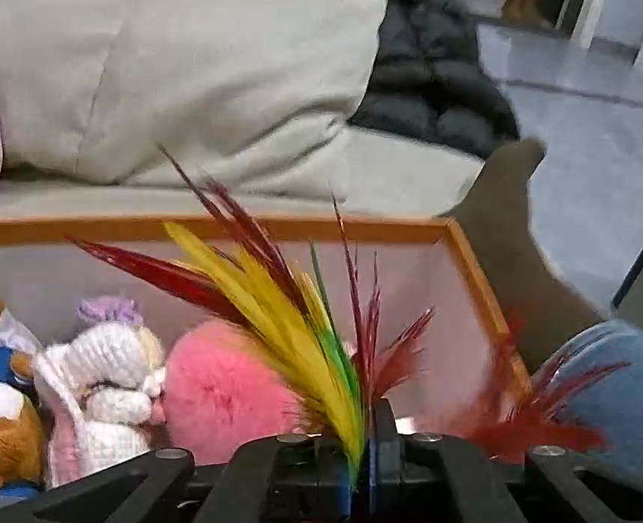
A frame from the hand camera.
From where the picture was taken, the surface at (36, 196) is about 436 mm away.
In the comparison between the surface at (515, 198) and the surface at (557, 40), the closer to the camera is the surface at (515, 198).
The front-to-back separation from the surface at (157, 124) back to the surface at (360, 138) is 95 mm.
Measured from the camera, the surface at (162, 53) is 445 mm away.
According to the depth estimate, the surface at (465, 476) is 82 mm from the camera.
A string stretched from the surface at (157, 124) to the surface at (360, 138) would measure 198 mm.
